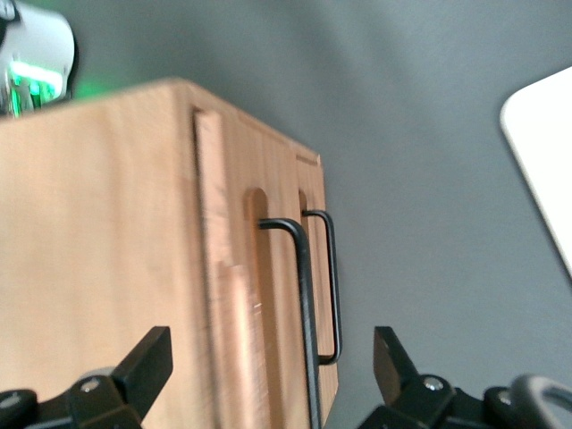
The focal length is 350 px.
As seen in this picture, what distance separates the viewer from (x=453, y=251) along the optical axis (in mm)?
442

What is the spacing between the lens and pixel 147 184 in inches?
8.50

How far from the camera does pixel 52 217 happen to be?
0.249 meters

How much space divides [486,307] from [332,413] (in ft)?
0.873

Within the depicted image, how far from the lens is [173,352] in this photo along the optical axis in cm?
20.8

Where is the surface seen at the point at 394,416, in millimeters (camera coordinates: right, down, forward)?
(23, 44, 75)

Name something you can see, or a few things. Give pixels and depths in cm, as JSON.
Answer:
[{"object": "black metal bar handle", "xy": [304, 304], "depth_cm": 24.5}]

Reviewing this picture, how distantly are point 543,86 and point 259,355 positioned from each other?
1.432 feet

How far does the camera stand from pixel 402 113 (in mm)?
452

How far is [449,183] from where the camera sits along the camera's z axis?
43.9cm

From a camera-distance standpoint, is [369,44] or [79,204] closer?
[79,204]

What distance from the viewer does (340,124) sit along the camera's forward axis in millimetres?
480

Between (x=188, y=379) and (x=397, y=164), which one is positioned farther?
(x=397, y=164)

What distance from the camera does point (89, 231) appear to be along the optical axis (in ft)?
0.777

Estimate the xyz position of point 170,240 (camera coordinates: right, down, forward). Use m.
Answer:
(-0.073, 0.016, 0.210)

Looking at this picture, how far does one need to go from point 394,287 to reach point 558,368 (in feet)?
0.685

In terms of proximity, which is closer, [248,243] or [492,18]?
[248,243]

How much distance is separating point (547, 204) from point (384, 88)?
243 millimetres
